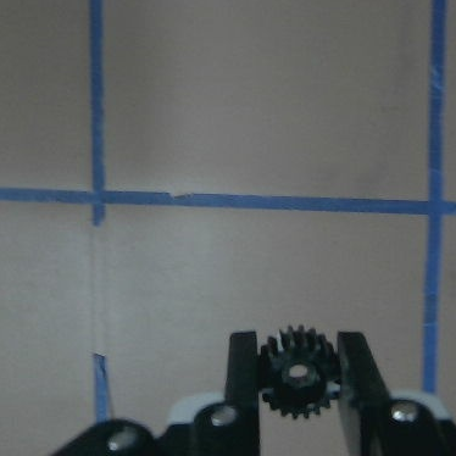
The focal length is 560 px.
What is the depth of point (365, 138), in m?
0.406
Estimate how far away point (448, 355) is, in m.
0.414
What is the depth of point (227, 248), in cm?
42.4
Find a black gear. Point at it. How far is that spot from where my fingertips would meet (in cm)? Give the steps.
Where the fingertips would meet: pixel (297, 371), depth ~ 16.0 cm
Black gear: pixel (299, 363), depth ~ 14.6 cm
Ahead = object depth - fingertip depth = 14.6 - 16.0 = -1.4 cm
Right of the fingertips ~ -0.1 cm
Down from the fingertips ~ -0.7 cm
Total distance = sqrt(ahead**2 + right**2 + down**2) = sqrt((-1.4)**2 + (-0.1)**2 + (-0.7)**2) = 1.6 cm
